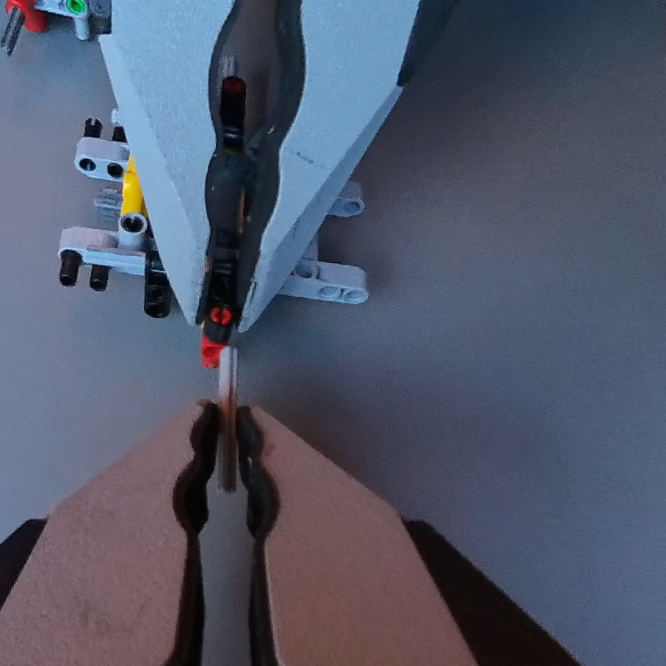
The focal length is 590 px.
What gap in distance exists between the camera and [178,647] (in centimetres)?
6.5

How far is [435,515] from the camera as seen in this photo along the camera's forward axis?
6.93 inches

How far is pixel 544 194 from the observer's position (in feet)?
0.818

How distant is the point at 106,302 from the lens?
0.174 m

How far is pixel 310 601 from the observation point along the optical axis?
0.075m

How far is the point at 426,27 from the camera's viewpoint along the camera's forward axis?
14.2 centimetres

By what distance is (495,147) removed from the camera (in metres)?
0.253

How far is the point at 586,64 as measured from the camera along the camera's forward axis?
0.948ft

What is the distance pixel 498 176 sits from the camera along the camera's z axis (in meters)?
0.246
